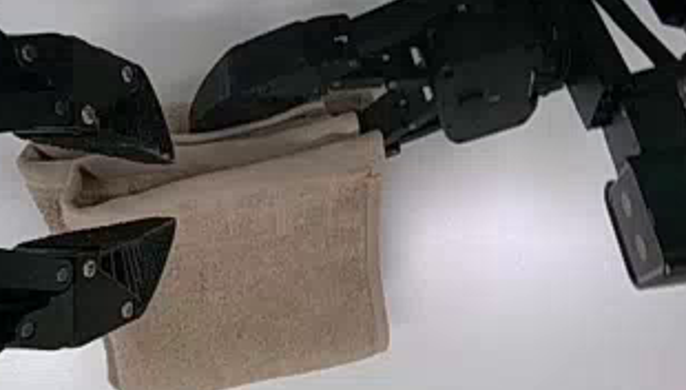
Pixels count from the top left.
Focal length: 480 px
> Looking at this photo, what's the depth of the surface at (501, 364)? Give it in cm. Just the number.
46.9
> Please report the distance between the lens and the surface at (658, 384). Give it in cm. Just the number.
55.7
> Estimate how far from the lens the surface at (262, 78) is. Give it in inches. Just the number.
8.2
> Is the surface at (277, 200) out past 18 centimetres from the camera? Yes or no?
yes
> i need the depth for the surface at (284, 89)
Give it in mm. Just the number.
212
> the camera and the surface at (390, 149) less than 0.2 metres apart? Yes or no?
no
